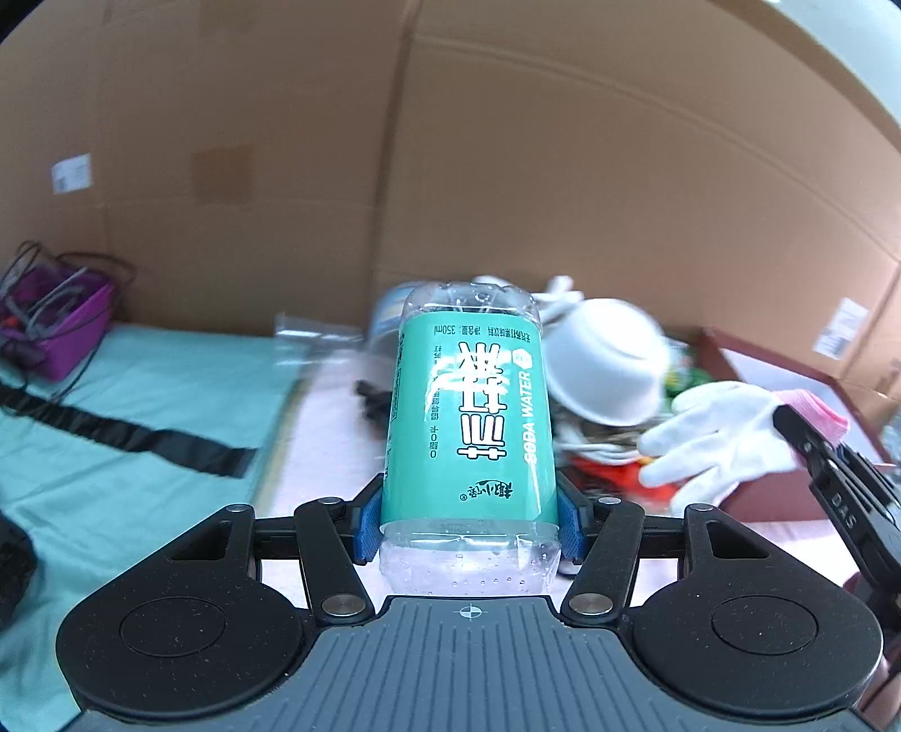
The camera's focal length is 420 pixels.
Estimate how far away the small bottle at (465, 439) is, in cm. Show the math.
Physical size ≈ 4.8 cm
Opposite edges: (388, 439), (551, 439)
Apparent size = 551 − 388 = 163 px
Distance = focal length × physical size ÷ apparent size = 420 × 4.8 ÷ 163 = 12.4 cm
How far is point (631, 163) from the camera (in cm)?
31.5
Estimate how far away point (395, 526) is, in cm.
10.9
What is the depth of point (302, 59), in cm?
25.8
